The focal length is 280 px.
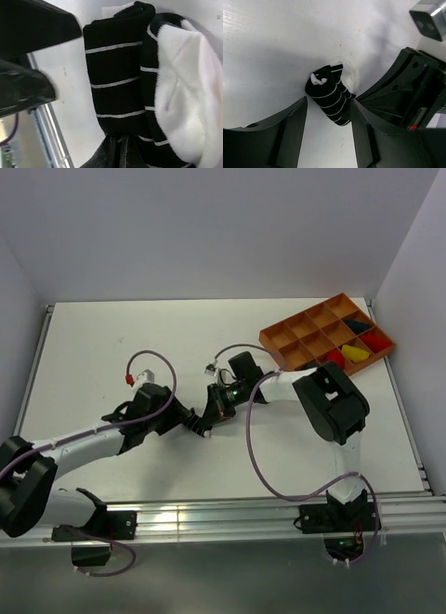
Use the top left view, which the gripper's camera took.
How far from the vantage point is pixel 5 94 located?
11.8cm

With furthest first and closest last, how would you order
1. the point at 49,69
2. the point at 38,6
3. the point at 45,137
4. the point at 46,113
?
the point at 45,137 → the point at 46,113 → the point at 49,69 → the point at 38,6

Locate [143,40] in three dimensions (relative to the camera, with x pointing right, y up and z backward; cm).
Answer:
(1.5, 2.0, -12.7)

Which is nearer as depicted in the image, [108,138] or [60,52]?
[108,138]

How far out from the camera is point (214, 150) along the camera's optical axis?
0.347ft

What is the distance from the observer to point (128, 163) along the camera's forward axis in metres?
0.097

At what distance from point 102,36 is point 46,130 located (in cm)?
29.1

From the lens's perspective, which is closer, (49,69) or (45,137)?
(49,69)

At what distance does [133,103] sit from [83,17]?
11.6cm

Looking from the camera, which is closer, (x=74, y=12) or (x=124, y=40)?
(x=124, y=40)

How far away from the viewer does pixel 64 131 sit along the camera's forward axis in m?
0.333

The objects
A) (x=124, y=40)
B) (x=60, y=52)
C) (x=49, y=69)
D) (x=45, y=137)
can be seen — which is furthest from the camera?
(x=45, y=137)

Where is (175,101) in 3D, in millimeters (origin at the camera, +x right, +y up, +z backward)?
(27, -7, -114)

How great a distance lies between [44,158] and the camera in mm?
434

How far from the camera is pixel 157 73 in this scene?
118mm

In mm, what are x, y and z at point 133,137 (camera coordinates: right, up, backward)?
(11, -26, -132)

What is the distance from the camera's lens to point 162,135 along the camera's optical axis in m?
0.123

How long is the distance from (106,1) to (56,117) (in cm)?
19.8

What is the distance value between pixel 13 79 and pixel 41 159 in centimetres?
38.3

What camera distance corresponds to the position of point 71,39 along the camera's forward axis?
0.163 metres

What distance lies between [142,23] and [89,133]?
0.519 feet

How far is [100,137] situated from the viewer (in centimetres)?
24.0
